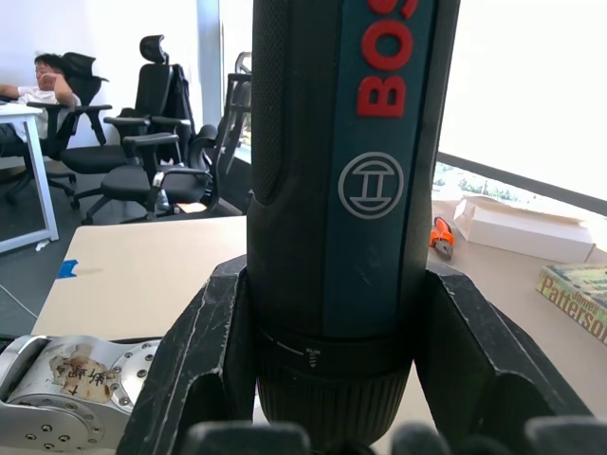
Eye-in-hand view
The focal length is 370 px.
Say the depth of the spot at [340, 294].
(a) 35 mm
(b) 68 mm
b
Say the depth of the spot at [419, 219].
(a) 69 mm
(b) 102 mm
(c) 153 mm
a
Say the depth of the spot at [276, 69].
(a) 61 mm
(b) 188 mm
(c) 107 mm
(d) 35 mm
a
Say the depth of the screwdriver at [352, 191].
(a) 341 mm
(b) 63 mm
(c) 194 mm
(d) 110 mm
b
Say the depth of the spot at [439, 230].
(a) 197 mm
(b) 612 mm
(c) 348 mm
(d) 1077 mm
b
Say the depth of the spot at [9, 427].
(a) 131 mm
(b) 505 mm
(c) 322 mm
(d) 205 mm
d
What is the distance between the spot at [439, 230] and the screwdriver at [352, 191], measured point to point?
(a) 589 mm
(b) 1288 mm
a
